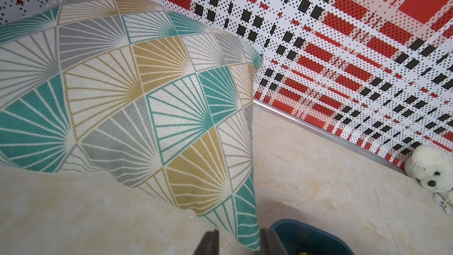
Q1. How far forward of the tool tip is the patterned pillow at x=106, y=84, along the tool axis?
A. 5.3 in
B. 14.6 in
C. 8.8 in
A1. A

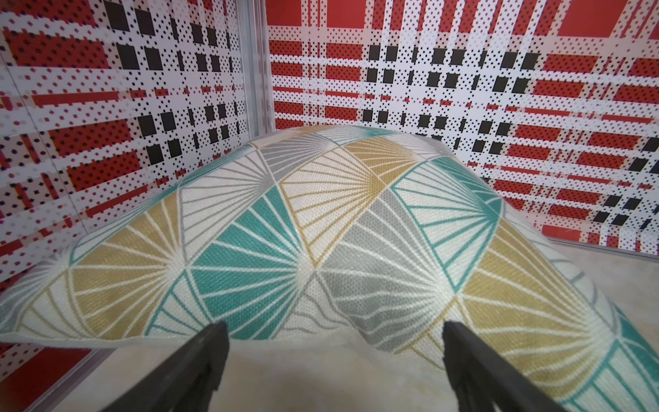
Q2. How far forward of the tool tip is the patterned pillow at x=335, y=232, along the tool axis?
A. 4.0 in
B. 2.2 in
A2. B

